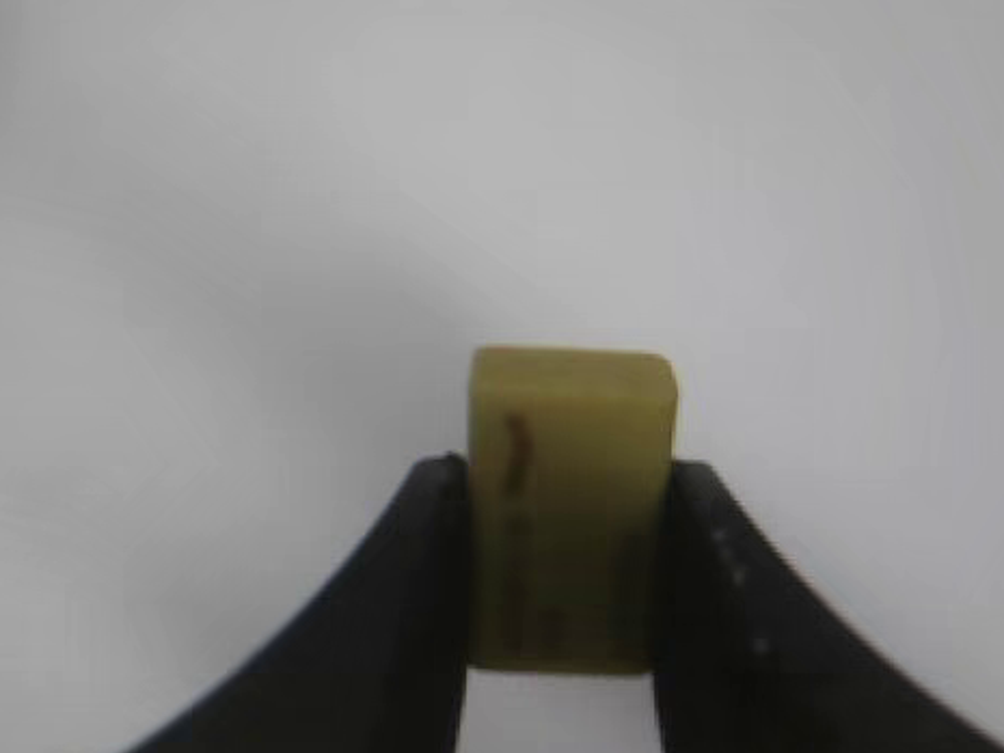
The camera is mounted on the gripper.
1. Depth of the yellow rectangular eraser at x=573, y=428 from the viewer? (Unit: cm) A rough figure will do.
That's 10 cm.
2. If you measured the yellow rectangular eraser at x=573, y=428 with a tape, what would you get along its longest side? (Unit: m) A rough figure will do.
I make the yellow rectangular eraser at x=573, y=428 about 0.04 m.
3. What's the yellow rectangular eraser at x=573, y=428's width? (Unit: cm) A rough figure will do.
About 2 cm, judging by the image.
